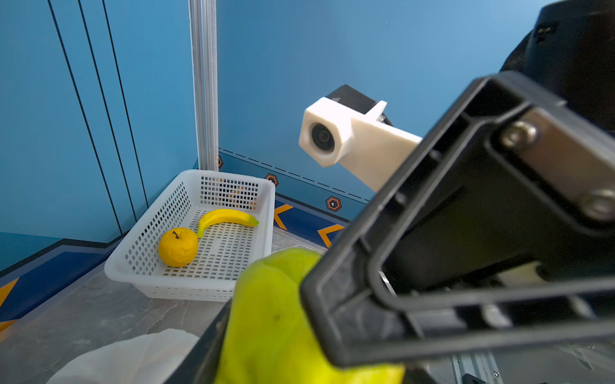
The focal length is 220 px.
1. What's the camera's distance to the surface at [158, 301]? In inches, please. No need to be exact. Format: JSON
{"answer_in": 16}
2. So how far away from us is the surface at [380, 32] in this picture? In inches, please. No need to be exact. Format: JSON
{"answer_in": 16}
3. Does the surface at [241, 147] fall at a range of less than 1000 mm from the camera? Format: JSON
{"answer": true}
